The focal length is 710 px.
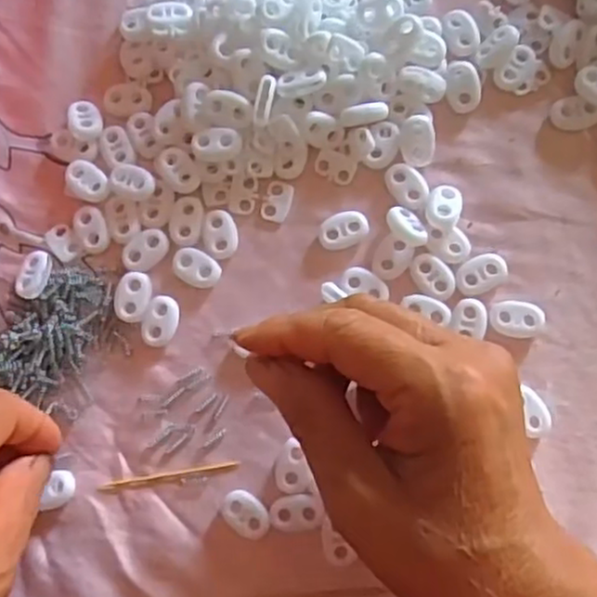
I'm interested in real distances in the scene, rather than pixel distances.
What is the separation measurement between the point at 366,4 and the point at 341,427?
19.1cm

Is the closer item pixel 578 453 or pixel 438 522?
pixel 438 522

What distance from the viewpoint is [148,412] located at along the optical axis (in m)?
0.313

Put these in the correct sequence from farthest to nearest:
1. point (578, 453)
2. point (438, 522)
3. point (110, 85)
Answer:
point (110, 85) → point (578, 453) → point (438, 522)

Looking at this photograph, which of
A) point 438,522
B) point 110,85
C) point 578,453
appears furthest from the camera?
point 110,85

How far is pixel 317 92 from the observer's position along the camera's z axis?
314 mm

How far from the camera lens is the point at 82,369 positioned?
31.6cm

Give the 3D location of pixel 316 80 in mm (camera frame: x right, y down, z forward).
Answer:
(8, -95, 306)

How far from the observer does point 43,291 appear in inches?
12.52

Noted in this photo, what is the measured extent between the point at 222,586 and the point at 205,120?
0.656 ft

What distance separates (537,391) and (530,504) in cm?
8.4

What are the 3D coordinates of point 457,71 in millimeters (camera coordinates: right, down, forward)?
(72, -103, 316)

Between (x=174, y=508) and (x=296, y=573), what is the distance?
5.9cm

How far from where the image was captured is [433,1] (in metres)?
0.328

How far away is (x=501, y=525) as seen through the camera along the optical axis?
0.212 meters

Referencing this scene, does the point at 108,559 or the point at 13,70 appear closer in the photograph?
the point at 108,559

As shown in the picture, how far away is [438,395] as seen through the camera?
0.684 feet

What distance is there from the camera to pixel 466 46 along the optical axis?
0.319m

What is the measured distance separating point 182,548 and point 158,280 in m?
0.116

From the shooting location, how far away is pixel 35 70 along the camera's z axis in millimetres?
339

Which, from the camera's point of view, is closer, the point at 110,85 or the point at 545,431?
the point at 545,431

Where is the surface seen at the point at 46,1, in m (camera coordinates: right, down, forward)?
(-0.121, -0.143, 0.341)

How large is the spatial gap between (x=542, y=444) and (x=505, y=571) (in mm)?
96
